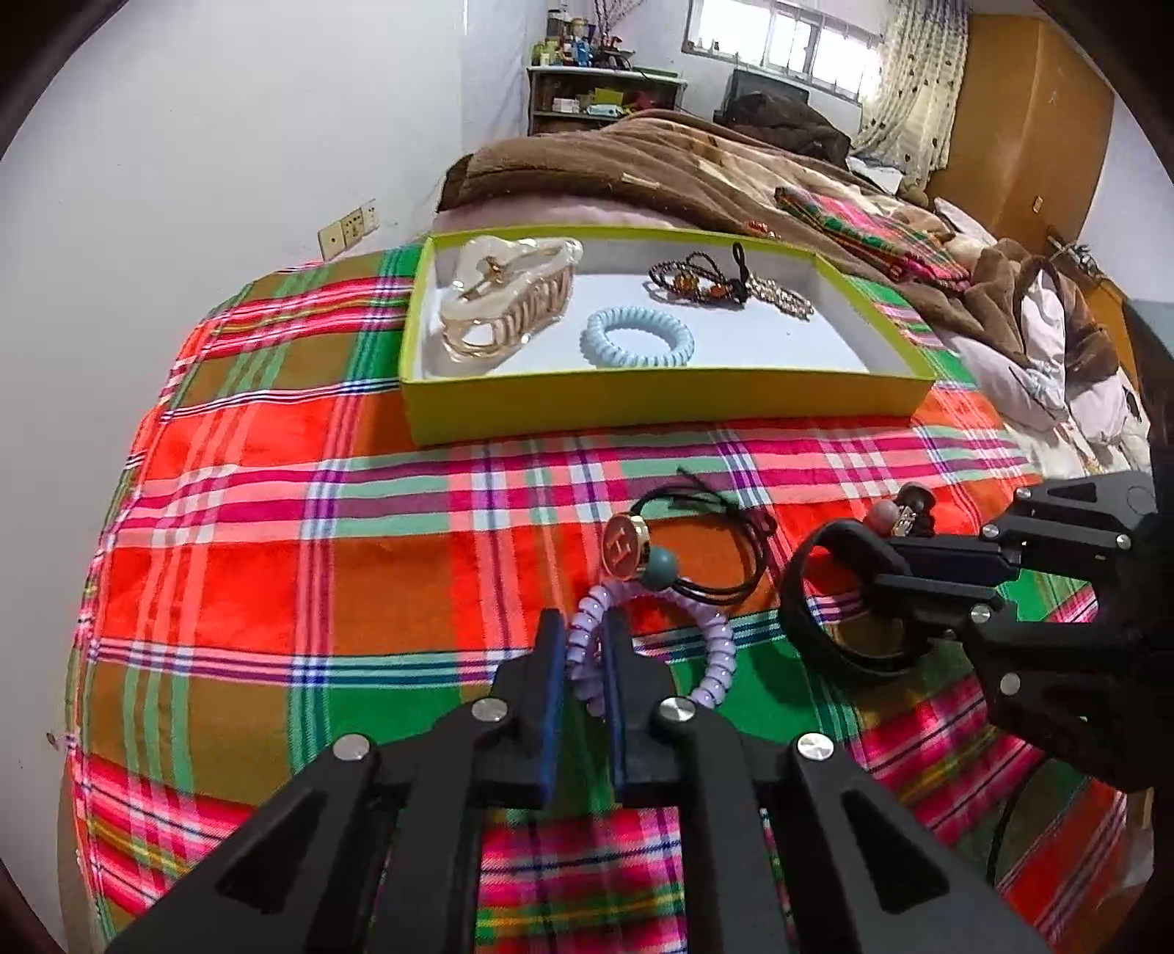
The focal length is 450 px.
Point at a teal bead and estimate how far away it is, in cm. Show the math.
Position in the image: (658, 577)
Edge pixels: (654, 592), (668, 549)
Apparent size = sqrt((668 - 654)^2 + (592 - 549)^2) = 45 px
Actual size: about 1.3 cm
Depth = focal length * actual size / apparent size = 450 * 1.3 / 45 = 13.0 cm
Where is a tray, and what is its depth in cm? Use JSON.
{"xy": [850, 339], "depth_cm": 25.4}
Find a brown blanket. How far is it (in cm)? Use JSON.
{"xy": [695, 170], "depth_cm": 49.9}
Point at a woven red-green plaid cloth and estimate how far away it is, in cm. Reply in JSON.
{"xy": [299, 577], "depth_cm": 13.3}
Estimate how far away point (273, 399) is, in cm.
18.1
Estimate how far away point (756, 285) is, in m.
0.27
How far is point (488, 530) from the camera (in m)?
0.15
